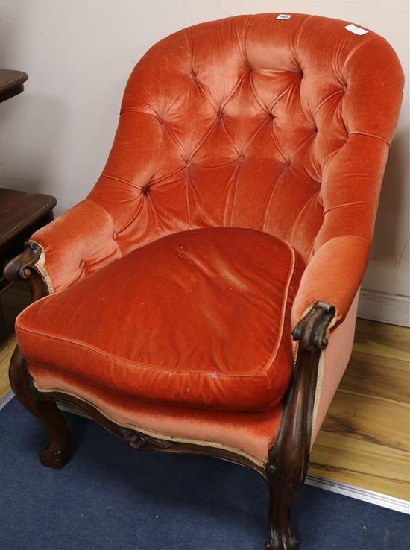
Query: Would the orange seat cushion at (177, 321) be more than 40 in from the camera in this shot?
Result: yes
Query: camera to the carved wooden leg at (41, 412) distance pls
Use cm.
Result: 213.8
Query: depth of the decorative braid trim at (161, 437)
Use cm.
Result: 195.0
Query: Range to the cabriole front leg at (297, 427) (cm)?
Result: 185.4
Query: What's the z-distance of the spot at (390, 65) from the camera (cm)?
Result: 207.6
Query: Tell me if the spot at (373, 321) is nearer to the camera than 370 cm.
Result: yes
